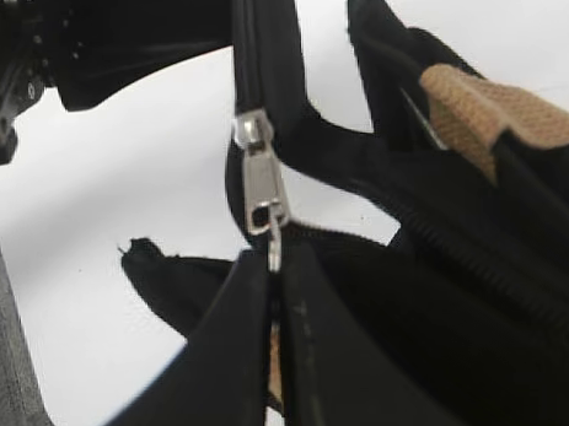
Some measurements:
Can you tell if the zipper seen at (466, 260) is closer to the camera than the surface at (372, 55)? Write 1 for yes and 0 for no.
1
